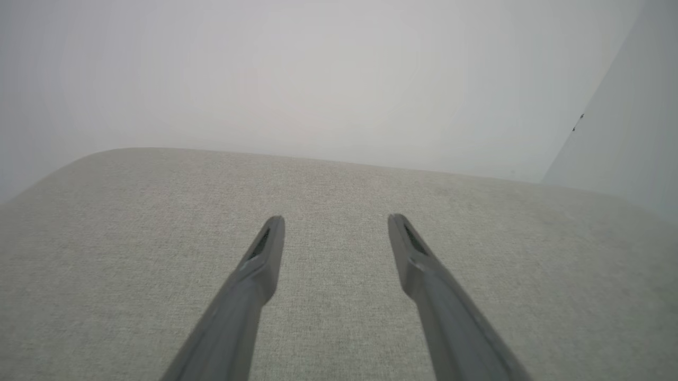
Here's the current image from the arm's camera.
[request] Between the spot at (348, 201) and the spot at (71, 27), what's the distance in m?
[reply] approximately 0.585 metres
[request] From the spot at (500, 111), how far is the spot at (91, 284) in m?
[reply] approximately 0.746 metres
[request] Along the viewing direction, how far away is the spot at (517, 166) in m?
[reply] approximately 0.692 metres
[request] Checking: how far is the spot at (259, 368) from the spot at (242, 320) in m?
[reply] approximately 0.135 metres
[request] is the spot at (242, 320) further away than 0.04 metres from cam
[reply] yes
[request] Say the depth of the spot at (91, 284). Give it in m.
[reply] approximately 0.201 metres
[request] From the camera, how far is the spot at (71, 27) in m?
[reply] approximately 0.447 metres
